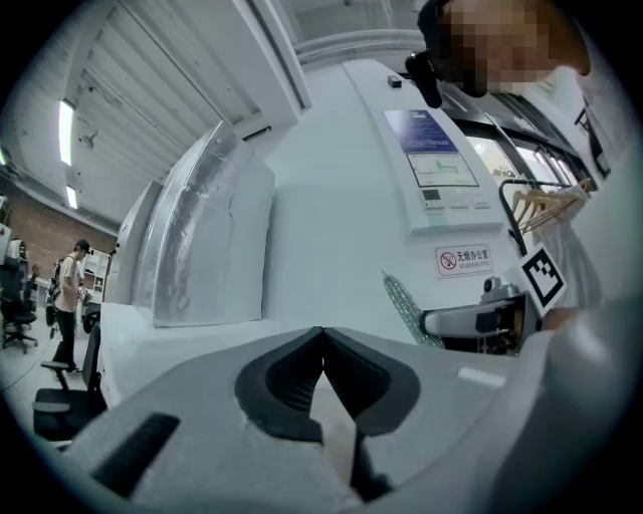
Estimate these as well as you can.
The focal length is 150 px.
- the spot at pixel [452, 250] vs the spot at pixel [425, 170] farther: spot at pixel [425, 170]
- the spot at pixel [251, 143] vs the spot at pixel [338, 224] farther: spot at pixel [251, 143]
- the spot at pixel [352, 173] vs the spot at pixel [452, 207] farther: spot at pixel [352, 173]
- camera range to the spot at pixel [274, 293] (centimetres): 58.9
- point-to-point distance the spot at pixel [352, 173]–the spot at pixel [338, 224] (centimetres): 28.1
